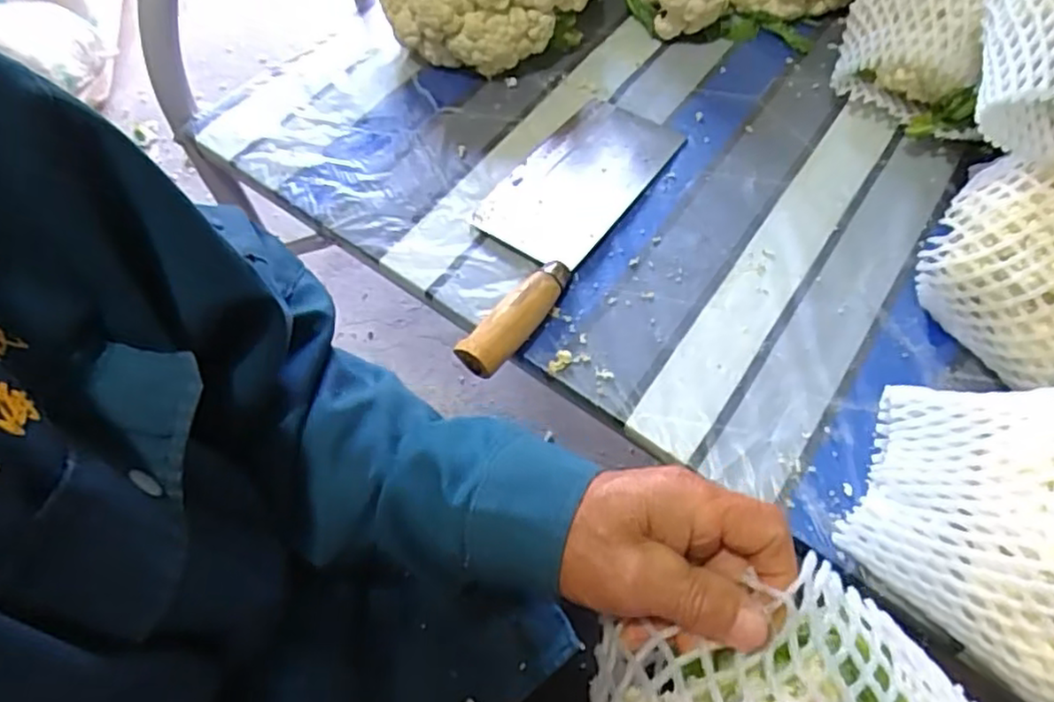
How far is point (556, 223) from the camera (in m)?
0.512
